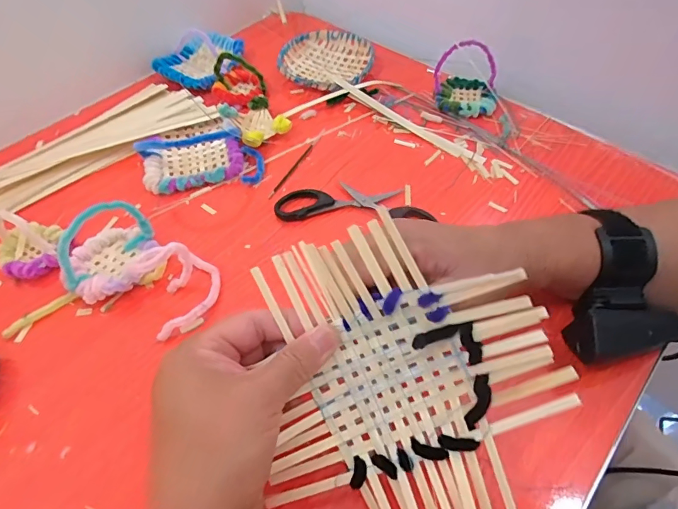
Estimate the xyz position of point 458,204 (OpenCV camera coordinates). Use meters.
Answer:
(0.110, -0.046, 0.396)

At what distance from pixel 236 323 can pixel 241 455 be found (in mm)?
69

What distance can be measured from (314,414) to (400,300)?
0.262 ft

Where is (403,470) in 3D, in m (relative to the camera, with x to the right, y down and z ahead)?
(0.035, 0.115, 0.230)

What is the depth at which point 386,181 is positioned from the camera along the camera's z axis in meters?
0.412

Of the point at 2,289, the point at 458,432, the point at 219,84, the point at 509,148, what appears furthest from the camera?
the point at 219,84

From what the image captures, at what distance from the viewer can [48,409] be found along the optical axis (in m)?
0.303

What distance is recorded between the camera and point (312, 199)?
40.6 cm

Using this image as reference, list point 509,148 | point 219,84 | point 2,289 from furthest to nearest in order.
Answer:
1. point 219,84
2. point 509,148
3. point 2,289

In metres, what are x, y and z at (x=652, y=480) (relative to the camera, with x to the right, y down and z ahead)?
(0.308, 0.222, 0.410)

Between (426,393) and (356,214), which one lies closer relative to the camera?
(426,393)

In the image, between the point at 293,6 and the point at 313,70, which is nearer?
the point at 313,70

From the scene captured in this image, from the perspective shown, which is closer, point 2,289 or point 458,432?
point 458,432

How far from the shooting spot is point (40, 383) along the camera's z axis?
0.316 m

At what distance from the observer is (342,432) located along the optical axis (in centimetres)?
24.2

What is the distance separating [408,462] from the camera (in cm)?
23.1

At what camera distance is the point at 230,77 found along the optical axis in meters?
0.515

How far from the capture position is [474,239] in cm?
25.8

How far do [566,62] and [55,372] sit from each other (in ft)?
1.711

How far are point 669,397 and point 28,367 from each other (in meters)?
0.663

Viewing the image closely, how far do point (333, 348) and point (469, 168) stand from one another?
26.2 centimetres

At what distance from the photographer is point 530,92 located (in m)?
0.500

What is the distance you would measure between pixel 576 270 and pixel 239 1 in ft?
1.900
